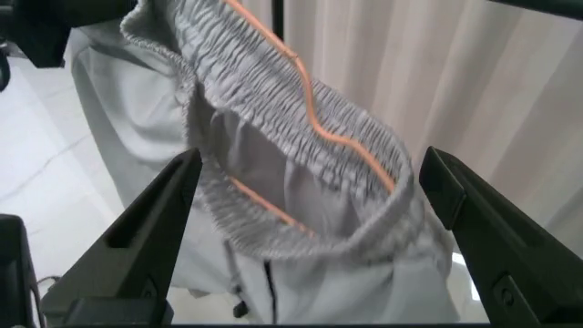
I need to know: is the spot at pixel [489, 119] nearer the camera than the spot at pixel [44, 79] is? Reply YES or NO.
YES
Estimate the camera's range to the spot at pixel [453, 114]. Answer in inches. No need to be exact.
Maybe 40 inches.
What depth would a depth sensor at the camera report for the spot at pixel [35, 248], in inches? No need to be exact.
I'd estimate 50 inches.
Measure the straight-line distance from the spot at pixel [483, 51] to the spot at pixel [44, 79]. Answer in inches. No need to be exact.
Just about 119 inches.
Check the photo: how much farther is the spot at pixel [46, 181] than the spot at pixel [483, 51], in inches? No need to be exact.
27 inches more distance.
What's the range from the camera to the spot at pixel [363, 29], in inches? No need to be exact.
Approximately 45 inches.
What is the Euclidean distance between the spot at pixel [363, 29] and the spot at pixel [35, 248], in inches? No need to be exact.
About 65 inches apart.
